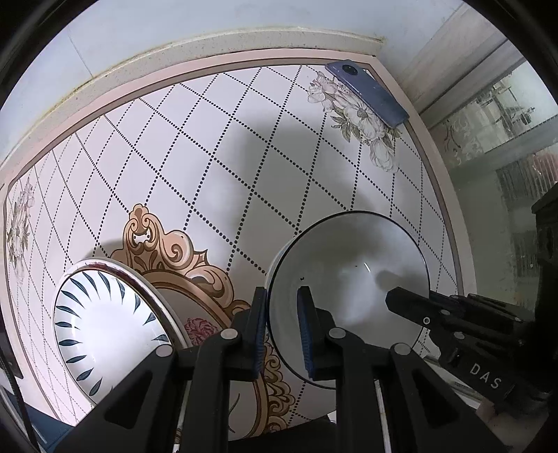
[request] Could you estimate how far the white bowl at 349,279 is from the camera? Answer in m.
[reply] 0.156 m
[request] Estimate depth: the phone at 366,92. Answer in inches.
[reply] 10.4 in
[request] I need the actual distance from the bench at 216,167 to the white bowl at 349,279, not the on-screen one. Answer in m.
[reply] 0.174 m
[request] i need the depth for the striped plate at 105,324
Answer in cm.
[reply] 16.2 cm
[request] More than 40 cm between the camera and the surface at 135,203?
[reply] no
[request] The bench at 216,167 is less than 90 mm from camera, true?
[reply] no
